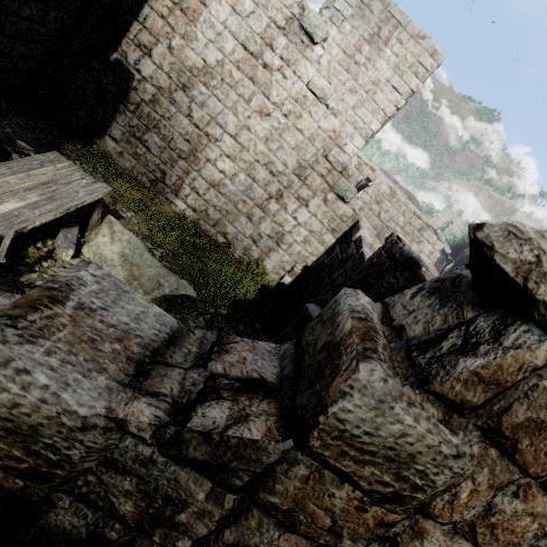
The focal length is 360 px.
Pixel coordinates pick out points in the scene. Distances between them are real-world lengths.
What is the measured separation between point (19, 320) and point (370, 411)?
1.45 m

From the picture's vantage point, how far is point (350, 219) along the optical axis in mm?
10434

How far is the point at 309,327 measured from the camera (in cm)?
207

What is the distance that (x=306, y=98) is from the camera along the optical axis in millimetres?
9225

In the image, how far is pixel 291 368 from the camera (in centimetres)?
194

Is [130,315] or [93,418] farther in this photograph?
[130,315]

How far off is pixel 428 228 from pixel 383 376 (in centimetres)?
1540

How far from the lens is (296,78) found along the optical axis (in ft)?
29.7

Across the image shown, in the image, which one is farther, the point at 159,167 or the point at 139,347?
the point at 159,167

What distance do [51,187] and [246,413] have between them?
6079 millimetres

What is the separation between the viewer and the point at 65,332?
1656mm

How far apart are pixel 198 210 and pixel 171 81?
3.51 meters

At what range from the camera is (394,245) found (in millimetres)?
6190

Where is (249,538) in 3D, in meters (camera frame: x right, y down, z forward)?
(-0.10, 1.22, 1.77)

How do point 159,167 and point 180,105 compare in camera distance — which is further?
point 159,167

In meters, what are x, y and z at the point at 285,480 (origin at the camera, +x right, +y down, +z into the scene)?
(0.06, 0.89, 1.61)

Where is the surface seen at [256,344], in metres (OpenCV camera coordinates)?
(-0.09, 0.41, 2.18)

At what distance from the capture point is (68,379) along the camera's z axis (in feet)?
5.01

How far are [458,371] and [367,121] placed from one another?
45.8 feet

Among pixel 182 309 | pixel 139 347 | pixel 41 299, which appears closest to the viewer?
pixel 41 299

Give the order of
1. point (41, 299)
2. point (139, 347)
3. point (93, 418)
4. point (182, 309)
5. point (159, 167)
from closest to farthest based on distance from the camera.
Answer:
point (93, 418), point (41, 299), point (139, 347), point (182, 309), point (159, 167)

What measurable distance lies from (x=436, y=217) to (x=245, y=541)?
236 feet

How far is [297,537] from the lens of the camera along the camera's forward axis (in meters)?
1.75
